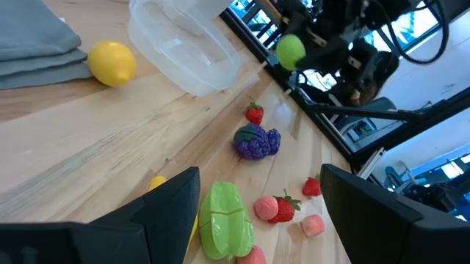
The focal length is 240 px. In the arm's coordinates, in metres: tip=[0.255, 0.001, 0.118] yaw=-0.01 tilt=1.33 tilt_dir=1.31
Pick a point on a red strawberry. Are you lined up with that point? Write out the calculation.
Red strawberry: pixel (288, 204)
Where the gripper would land, going straight down: (123, 261)
Error right in the picture ≈ 0.168 m
Error up in the picture ≈ 0.108 m
Picture right, in the arm's axes = (cos(yaw), sin(yaw)) = (cos(-0.01), sin(-0.01)) = (1.000, -0.010)
Picture up, in the arm's axes = (-sin(yaw), cos(yaw)) = (0.010, 1.000)
Move = error right × picture right + error up × picture up = 0.168 × (1.000, -0.010) + 0.108 × (0.010, 1.000) = (0.169, 0.106) m
Target = tip + move = (0.255, 0.001) + (0.169, 0.106) = (0.424, 0.107) m
Length of the move = √(0.169² + 0.106²) = 0.199 m
Lined up (within 0.02 m)? 0.199 ≥ 0.02, so no
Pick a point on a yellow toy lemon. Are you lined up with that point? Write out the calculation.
Yellow toy lemon: pixel (111, 59)
Where the gripper would land, going straight down: (123, 261)
Error right in the picture ≈ -0.090 m
Error up in the picture ≈ 0.147 m
Picture right, in the arm's axes = (cos(yaw), sin(yaw)) = (cos(-0.01), sin(-0.01)) = (1.000, -0.010)
Picture up, in the arm's axes = (-sin(yaw), cos(yaw)) = (0.010, 1.000)
Move = error right × picture right + error up × picture up = -0.090 × (1.000, -0.010) + 0.147 × (0.010, 1.000) = (-0.089, 0.148) m
Target = tip + move = (0.255, 0.001) + (-0.089, 0.148) = (0.166, 0.149) m
Length of the move = √((-0.089)² + 0.148²) = 0.173 m
Lined up (within 0.02 m)? 0.173 ≥ 0.02, so no
